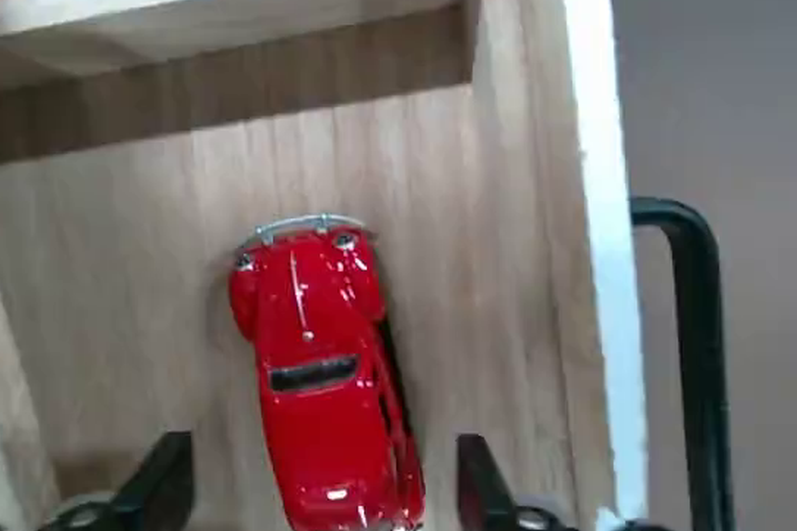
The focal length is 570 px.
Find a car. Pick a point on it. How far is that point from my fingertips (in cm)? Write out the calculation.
Where the fingertips would meet: pixel (327, 452), depth: about 15.6 cm
Car: pixel (304, 285), depth: about 17.5 cm
Forward = object depth - fingertip depth = 17.5 - 15.6 = 1.9 cm
Right of the fingertips: about -0.8 cm
Down from the fingertips: about -4.5 cm
Straight-line distance = sqrt(forward^2 + right^2 + down^2) = sqrt(1.9^2 + (-0.8)^2 + (-4.5)^2) = 4.9 cm
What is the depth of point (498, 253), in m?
0.185
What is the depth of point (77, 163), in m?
0.192
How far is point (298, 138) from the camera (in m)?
0.185
